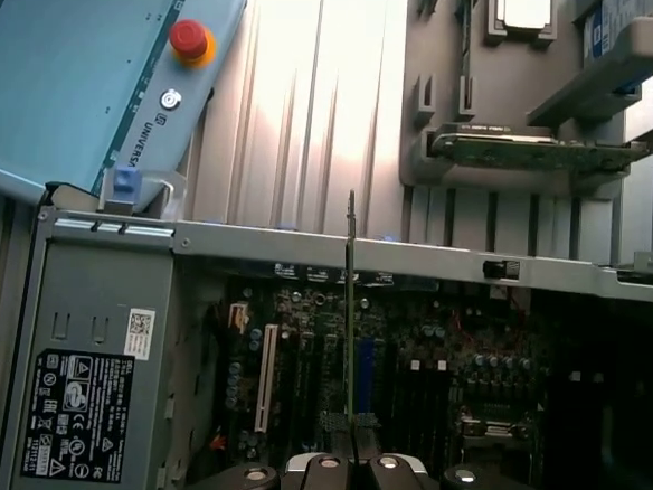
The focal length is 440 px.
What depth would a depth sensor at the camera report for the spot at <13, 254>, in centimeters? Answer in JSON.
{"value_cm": 39.1}

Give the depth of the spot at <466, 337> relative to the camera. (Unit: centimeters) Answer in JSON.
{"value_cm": 37.5}

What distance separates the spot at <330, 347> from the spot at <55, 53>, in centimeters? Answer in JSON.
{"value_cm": 34.9}

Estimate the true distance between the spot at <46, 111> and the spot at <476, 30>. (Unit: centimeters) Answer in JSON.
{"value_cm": 39.7}

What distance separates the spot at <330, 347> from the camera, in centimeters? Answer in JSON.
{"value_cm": 37.1}

